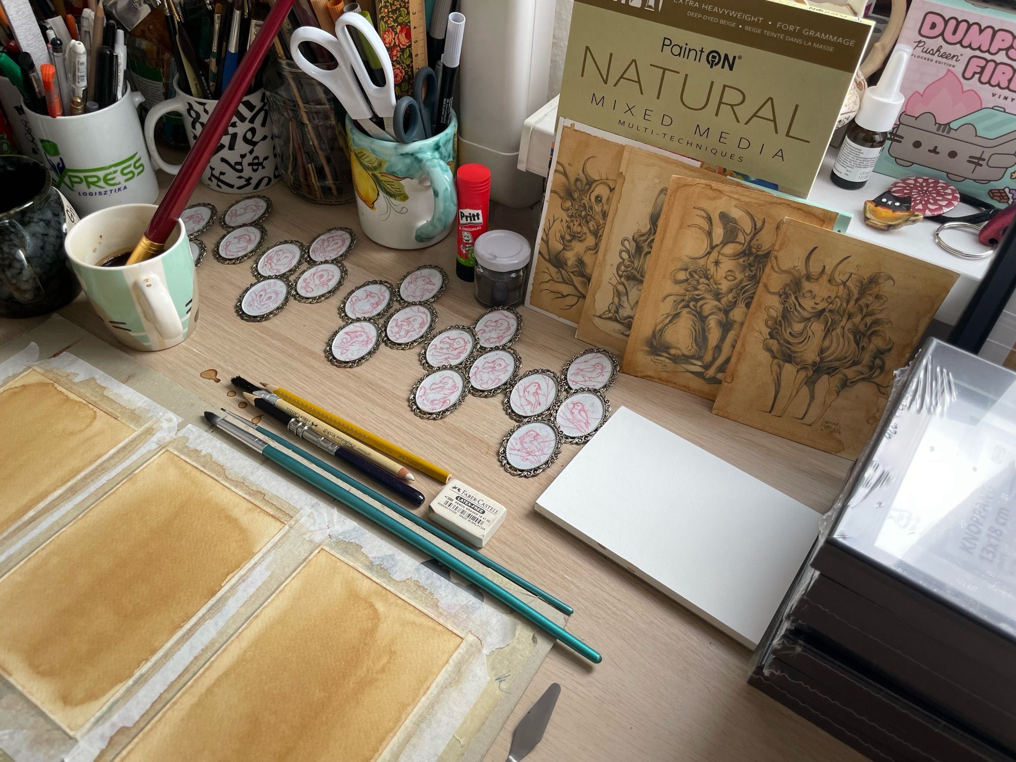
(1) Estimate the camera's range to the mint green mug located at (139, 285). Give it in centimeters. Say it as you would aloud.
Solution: sixty-six centimetres
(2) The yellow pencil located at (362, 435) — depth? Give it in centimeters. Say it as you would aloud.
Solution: sixty-six centimetres
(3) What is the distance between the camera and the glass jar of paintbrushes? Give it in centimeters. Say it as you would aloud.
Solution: seventy-nine centimetres
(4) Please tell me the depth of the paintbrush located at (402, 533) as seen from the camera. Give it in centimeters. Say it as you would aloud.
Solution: sixty-one centimetres
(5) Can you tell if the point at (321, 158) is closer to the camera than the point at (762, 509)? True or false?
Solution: false
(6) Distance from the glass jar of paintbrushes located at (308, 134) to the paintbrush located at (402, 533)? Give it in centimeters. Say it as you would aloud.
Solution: thirty-four centimetres
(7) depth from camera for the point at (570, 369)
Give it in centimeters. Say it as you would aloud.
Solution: seventy-one centimetres
